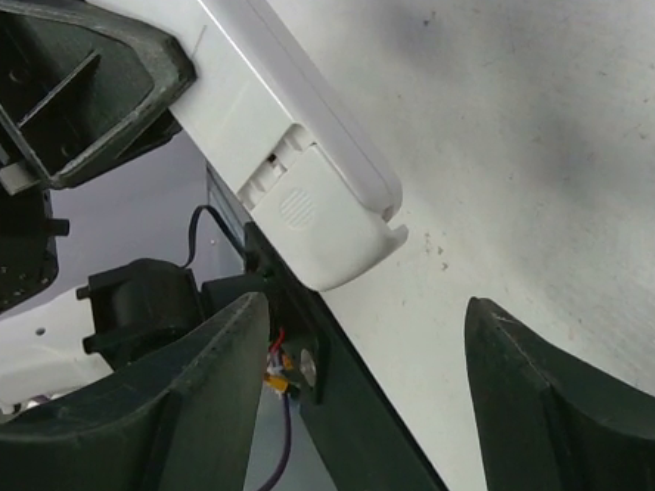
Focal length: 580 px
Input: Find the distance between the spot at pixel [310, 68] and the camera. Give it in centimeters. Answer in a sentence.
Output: Relative to the camera, the spot at pixel [310, 68] sits at a depth of 14.9 cm.
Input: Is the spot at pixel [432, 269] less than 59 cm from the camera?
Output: Yes.
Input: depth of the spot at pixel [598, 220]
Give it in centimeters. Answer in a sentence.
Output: Looking through the camera, the spot at pixel [598, 220] is about 17.5 cm away.
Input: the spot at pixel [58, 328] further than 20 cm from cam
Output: Yes.
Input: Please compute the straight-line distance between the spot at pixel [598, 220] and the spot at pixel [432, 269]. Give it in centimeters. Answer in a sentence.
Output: Measured in 3D, the distance from the spot at pixel [598, 220] to the spot at pixel [432, 269] is 10.7 cm.
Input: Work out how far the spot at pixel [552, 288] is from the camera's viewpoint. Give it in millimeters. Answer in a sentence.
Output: The range from the camera to the spot at pixel [552, 288] is 199 mm.
